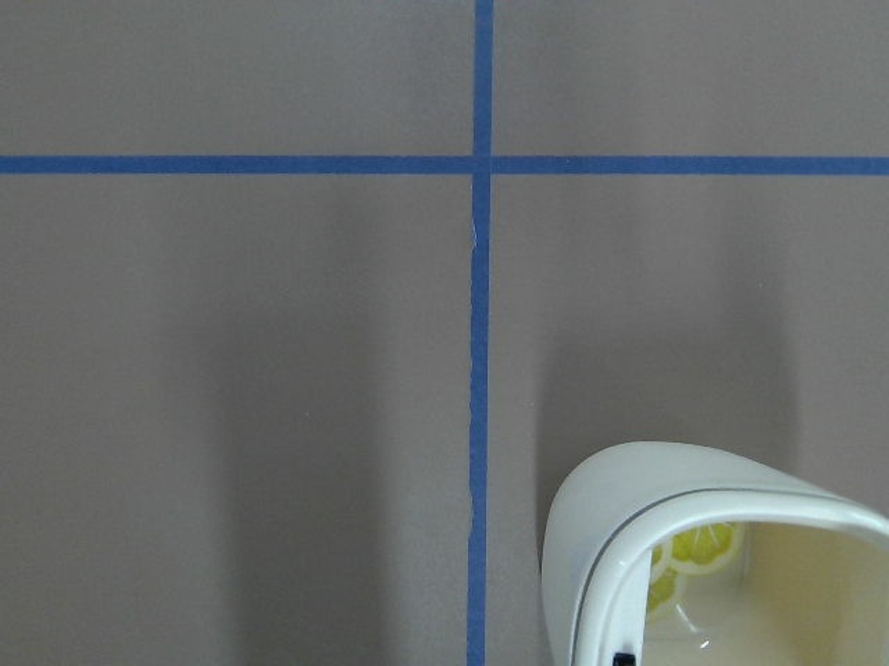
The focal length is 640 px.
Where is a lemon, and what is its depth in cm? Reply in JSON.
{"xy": [704, 548], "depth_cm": 34.7}
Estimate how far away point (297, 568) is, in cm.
36.3
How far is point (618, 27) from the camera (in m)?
0.35
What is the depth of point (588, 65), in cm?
35.4
